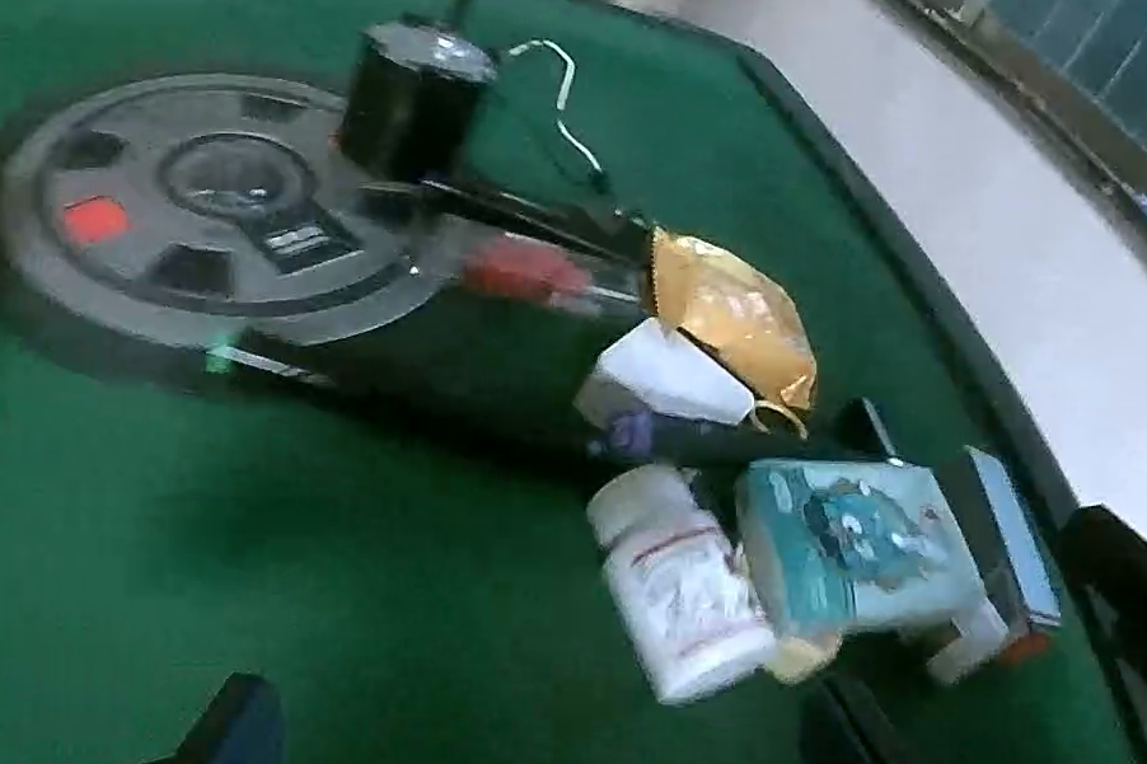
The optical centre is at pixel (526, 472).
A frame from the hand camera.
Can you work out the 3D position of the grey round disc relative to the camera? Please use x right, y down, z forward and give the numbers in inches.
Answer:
(-4.6, -3.7, 9.8)
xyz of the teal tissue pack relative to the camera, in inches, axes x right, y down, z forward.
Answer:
(3.7, 0.7, 8.3)
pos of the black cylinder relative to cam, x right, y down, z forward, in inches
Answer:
(-1.9, -6.1, 10.9)
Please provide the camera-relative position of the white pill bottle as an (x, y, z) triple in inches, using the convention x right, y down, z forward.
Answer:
(1.4, 1.0, 7.7)
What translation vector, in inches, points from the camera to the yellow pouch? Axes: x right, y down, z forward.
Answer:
(2.8, -2.5, 11.0)
